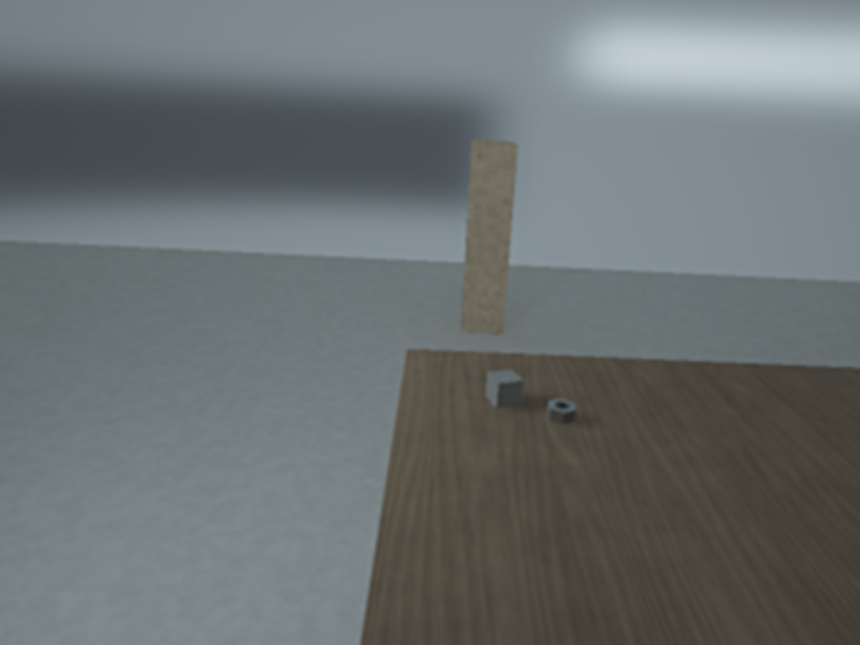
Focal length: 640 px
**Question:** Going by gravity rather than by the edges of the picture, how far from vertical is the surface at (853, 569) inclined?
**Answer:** 90 degrees

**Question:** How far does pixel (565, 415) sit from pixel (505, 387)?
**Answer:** 4 inches

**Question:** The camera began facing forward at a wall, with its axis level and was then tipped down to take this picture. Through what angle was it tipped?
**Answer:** 20 degrees

